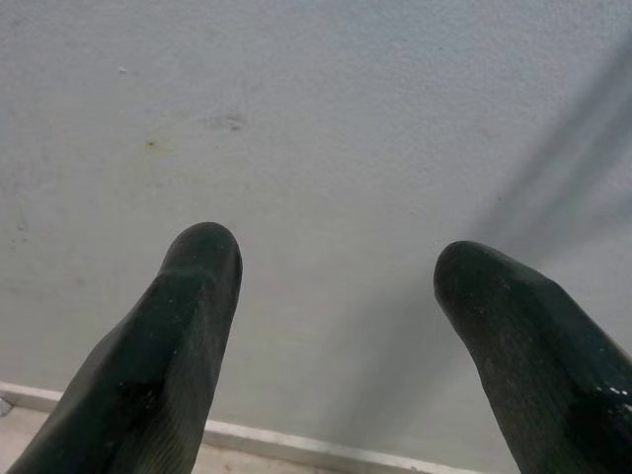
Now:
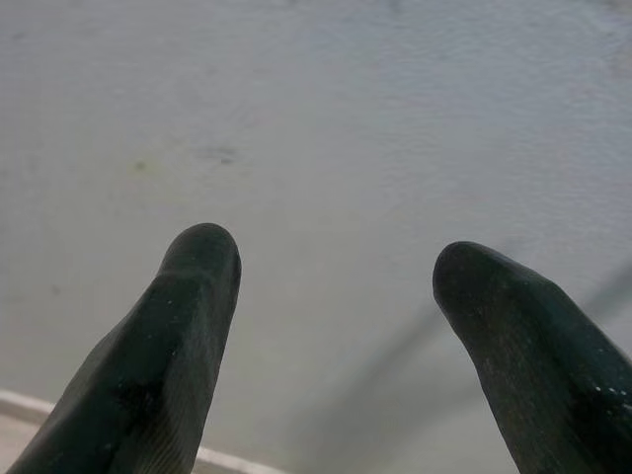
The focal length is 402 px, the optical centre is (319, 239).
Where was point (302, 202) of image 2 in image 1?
[315, 163]
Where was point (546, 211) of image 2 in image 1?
[563, 143]
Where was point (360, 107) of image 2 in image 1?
[366, 55]
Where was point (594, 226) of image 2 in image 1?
[613, 153]
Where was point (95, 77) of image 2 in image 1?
[97, 57]
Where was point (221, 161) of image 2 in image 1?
[231, 129]
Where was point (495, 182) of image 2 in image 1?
[508, 118]
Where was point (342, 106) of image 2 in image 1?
[347, 56]
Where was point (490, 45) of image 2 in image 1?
out of view
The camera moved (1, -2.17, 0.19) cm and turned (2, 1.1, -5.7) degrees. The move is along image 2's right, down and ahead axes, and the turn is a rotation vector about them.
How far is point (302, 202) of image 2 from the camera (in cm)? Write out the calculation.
In image 1: (315, 163)
Lens distortion: small
Corrected for the turn = (315, 163) rotated by (-2, -1.1, 5.7) degrees = (314, 177)
Parallax in y = 177 − 202 = -25 px
Pixels from centre = 177 − 239 = -62 px
Depth = (focal length × move down − pixels from centre × move ahead) ÷ parallax = (402 × (-2.17) − (-62) × 0.19) ÷ (-25) = (-872.34 − (-11.78)) ÷ (-25) = -860.56 ÷ (-25) = 34.4 cm
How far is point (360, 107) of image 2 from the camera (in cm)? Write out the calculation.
In image 1: (366, 55)
Lens distortion: small
Corrected for the turn = (366, 55) rotated by (-2, -1.1, 5.7) degrees = (375, 77)
Parallax in y = 77 − 107 = -30 px
Pixels from centre = 77 − 239 = -162 px
Depth = (focal length × move down − pixels from centre × move ahead) ÷ parallax = (402 × (-2.17) − (-162) × 0.19) ÷ (-30) = (-872.34 − (-30.78)) ÷ (-30) = -841.56 ÷ (-30) = 28.1 cm
